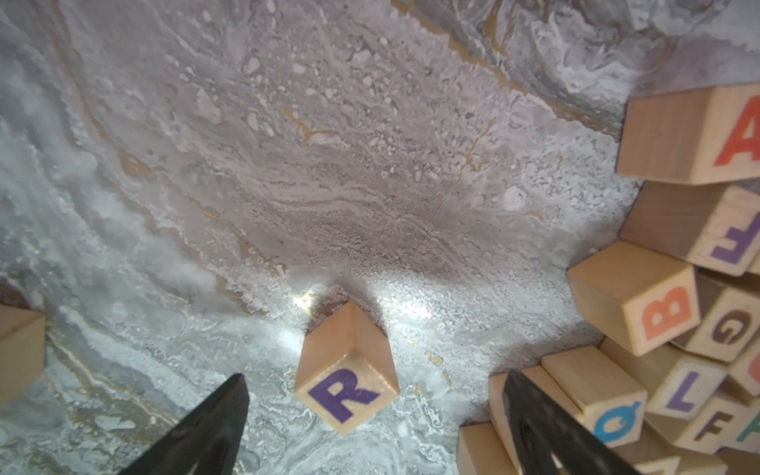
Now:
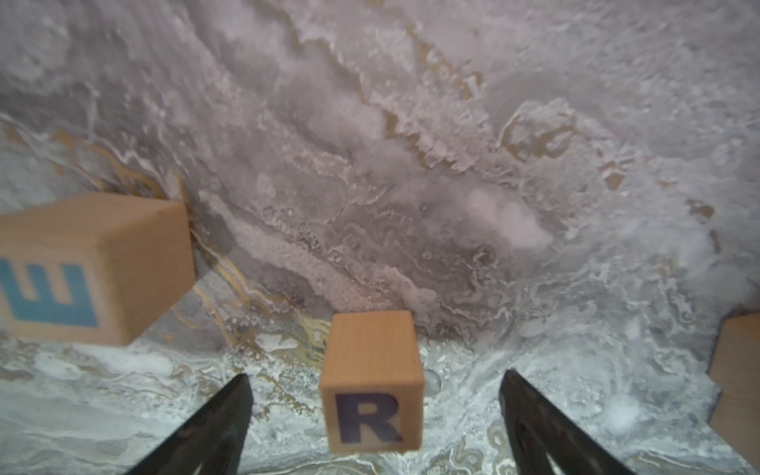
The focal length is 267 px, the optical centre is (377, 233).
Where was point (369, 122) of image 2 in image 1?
[206, 280]
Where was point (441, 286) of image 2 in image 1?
[259, 391]
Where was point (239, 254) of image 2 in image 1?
[90, 354]
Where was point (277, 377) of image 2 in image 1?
[112, 451]
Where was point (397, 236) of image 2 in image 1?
[225, 354]
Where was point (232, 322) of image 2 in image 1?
[74, 404]
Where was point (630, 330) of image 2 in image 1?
[401, 430]
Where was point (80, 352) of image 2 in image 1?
out of view
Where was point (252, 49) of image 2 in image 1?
[119, 225]
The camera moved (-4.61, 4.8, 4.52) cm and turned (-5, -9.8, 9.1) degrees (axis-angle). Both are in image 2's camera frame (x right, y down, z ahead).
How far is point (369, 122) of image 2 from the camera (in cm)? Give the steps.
Match in image 1: (206, 280)
Lens distortion: small
With the camera's turn undone = (206, 280) rotated by (5, 9.8, -9.1) degrees = (273, 274)
Shift in y = 274 - 122 = 152 px
Pixels from centre = 274 - 233 = 41 px
Depth = (focal length * move down - pixels from centre * move ahead) / shift = (267 * 4.8 - 41 * 4.52) / 152 = (1281.6 - 185.32) / 152 = 1096.28 / 152 = 7.2 cm
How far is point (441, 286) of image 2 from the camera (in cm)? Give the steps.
Match in image 1: (259, 391)
Lens distortion: small, but non-square pixels can throw off triangulation
Estimated depth: about 9.7 cm
